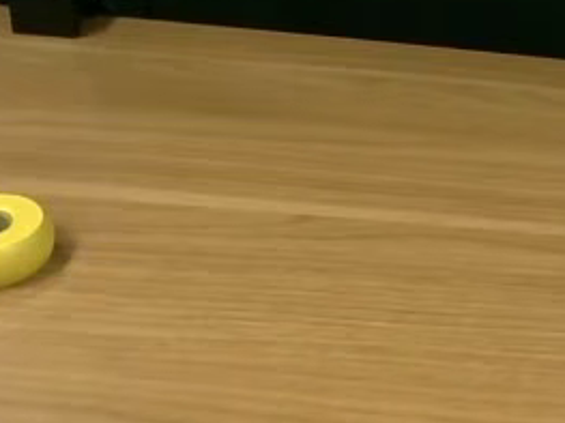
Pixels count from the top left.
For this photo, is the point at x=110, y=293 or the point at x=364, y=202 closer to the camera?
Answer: the point at x=110, y=293
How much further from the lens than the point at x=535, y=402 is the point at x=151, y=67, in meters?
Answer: 0.243 meters
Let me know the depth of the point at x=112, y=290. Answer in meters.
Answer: 0.367 meters
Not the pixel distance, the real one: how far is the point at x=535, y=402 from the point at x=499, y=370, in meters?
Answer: 0.021 meters
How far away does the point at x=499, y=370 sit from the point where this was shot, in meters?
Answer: 0.327 meters
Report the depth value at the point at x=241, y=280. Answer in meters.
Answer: 0.374 meters
